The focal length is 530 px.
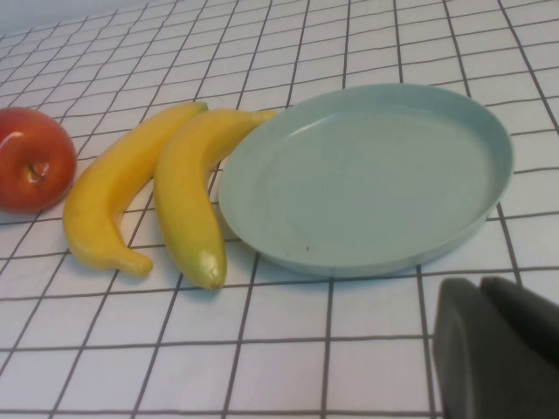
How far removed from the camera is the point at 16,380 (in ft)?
1.011

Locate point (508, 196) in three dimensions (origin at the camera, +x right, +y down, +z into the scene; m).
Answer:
(0.131, -0.014, 0.304)

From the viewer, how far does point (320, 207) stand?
0.329m

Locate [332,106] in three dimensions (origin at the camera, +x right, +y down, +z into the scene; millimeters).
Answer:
(40, -85, 393)

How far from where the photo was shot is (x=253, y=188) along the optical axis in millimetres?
357

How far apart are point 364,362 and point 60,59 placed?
58.9cm

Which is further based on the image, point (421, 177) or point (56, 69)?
point (56, 69)

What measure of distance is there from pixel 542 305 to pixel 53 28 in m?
0.825

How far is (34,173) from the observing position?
0.401 meters

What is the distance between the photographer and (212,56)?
0.564m

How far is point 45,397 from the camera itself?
292 mm

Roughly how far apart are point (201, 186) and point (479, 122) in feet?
0.587

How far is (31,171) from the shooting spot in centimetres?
39.9

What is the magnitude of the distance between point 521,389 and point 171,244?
9.80 inches

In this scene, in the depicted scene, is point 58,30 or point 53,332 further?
point 58,30

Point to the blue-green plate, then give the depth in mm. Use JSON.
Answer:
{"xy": [367, 175], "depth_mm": 339}

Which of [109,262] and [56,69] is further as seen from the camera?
[56,69]

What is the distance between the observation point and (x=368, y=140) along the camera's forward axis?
0.365m
